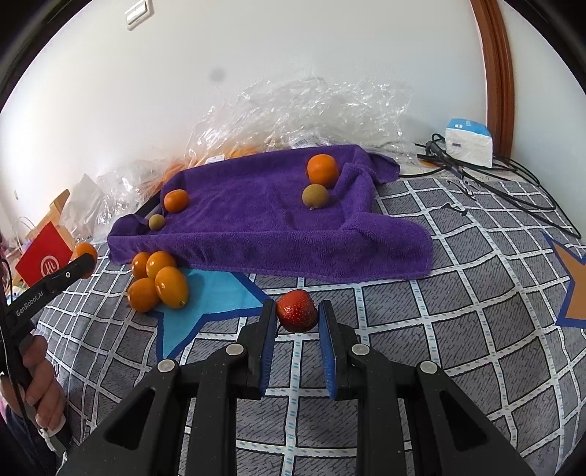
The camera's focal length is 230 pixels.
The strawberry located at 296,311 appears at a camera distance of 10.7 centimetres.
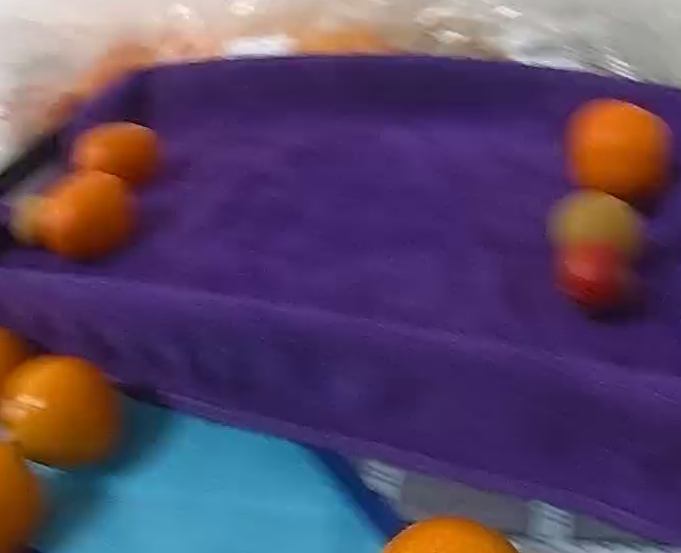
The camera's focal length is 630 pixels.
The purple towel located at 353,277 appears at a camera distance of 20.7 centimetres.
